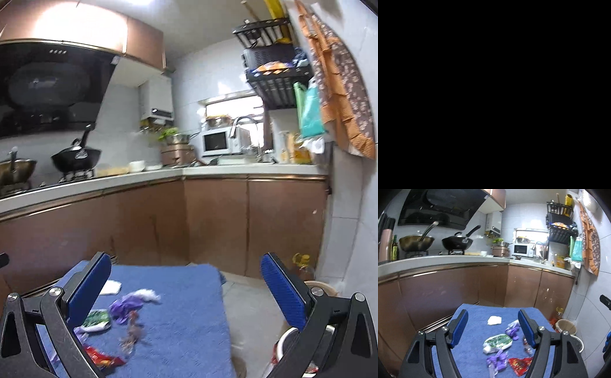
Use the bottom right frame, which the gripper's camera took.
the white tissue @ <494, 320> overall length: 7.7 cm
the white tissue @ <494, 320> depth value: 45.7 cm
